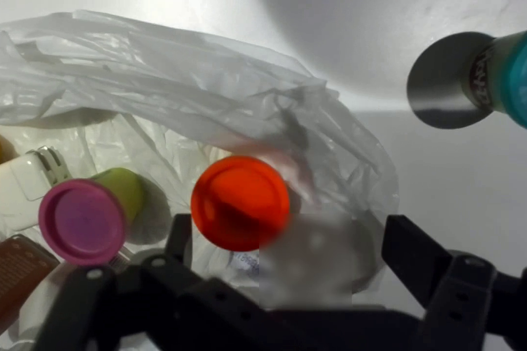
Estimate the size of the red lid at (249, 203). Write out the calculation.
Actual span: about 5.0 cm
Endpoints: (191, 203), (289, 203)
Span in pixels = 289 - 191 = 98 px
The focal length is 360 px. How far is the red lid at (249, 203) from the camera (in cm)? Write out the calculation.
Depth = focal length * actual span / span in pixels = 360 * 5.0 / 98 = 18.4 cm
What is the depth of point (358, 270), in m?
0.188
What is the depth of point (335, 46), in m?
0.205
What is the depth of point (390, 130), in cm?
21.5
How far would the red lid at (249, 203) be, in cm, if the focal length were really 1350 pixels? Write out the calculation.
Depth = focal length * actual span / span in pixels = 1350 * 5.0 / 98 = 68.9 cm
